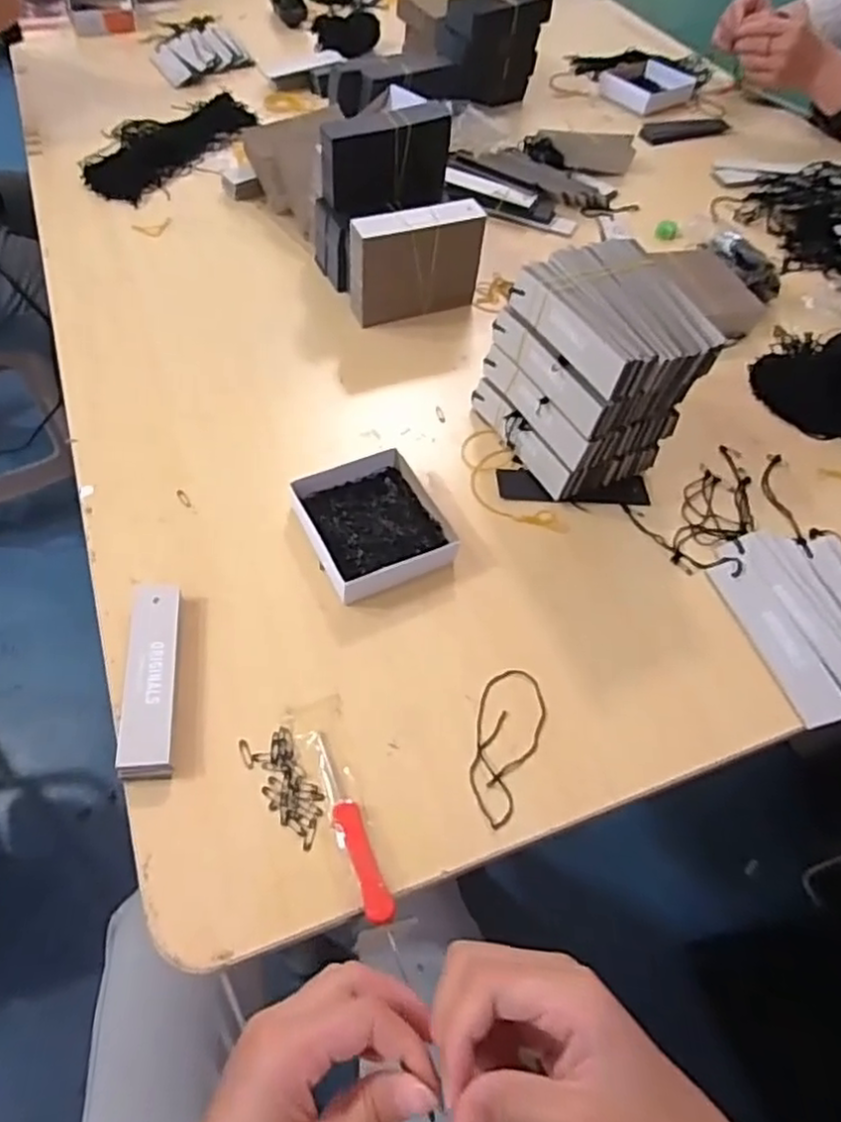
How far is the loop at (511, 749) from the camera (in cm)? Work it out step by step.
Opposite edges: (519, 669), (494, 831)
Actual span across the line of sight ≈ 10.6 cm
Span in the image = √((519 − 494)² + (831 − 669)²) = 164 px
Focal length ≈ 680 px
Depth = focal length × actual span / span in the image = 680 × 10.6 / 164 = 44.0 cm
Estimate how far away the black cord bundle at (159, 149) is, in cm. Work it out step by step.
Opposite edges: (91, 191), (232, 96)
Actual span across the line of sight ≈ 22.6 cm
Span in the image = √((232 − 91)² + (191 − 96)²) = 170 px
Depth = focal length × actual span / span in the image = 680 × 22.6 / 170 = 90.4 cm
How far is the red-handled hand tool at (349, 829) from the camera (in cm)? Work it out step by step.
Opposite edges: (316, 733), (386, 926)
Actual span across the line of sight ≈ 12.2 cm
Span in the image = √((386 − 316)² + (926 − 733)²) = 205 px
Depth = focal length × actual span / span in the image = 680 × 12.2 / 205 = 40.5 cm
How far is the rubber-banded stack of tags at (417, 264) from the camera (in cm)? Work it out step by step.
Opposite edges: (348, 261), (480, 261)
Actual span across the line of sight ≈ 13.0 cm
Span in the image = 480 − 348 = 132 px
Depth = focal length × actual span / span in the image = 680 × 13.0 / 132 = 67.0 cm
